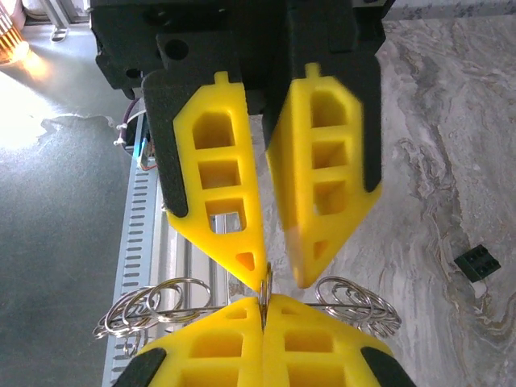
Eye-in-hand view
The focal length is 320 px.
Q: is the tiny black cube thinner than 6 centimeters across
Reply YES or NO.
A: YES
